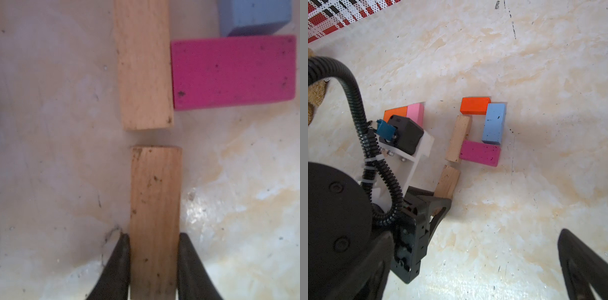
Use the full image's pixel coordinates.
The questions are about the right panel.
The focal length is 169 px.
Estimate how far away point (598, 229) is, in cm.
19.7
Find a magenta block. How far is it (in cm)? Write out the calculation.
Location: (478, 153)
Edges: (461, 148), (499, 156)
Apparent size = sqrt((499 - 461)^2 + (156 - 148)^2) = 39 px
True size ≈ 6.2 cm
Distance = focal length * true size / apparent size = 169 * 6.2 / 39 = 26.9 cm
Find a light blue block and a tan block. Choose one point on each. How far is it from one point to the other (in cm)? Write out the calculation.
Light blue block: pixel (494, 123), depth ≈ 26.4 cm
Tan block: pixel (459, 139), depth ≈ 28.0 cm
Offset in the image plane ≈ 6.0 cm
Depth offset = 28.0 - 26.4 = 1.6 cm
Straight-line distance = sqrt(offset in the image plane^2 + depth offset^2) = sqrt(6.0^2 + 1.6^2) = 6.2 cm
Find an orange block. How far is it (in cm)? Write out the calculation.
Location: (475, 105)
Edges: (460, 106), (487, 106)
Apparent size = 487 - 460 = 27 px
True size ≈ 4.8 cm
Distance = focal length * true size / apparent size = 169 * 4.8 / 27 = 30.0 cm
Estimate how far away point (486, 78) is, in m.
0.309
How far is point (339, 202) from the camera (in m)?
0.085
